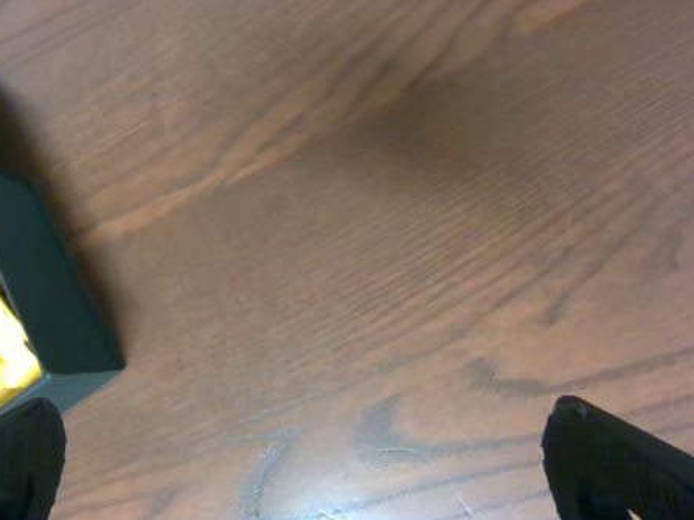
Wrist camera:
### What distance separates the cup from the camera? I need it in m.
Cup not found.

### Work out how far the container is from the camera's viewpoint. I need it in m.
0.313 m.

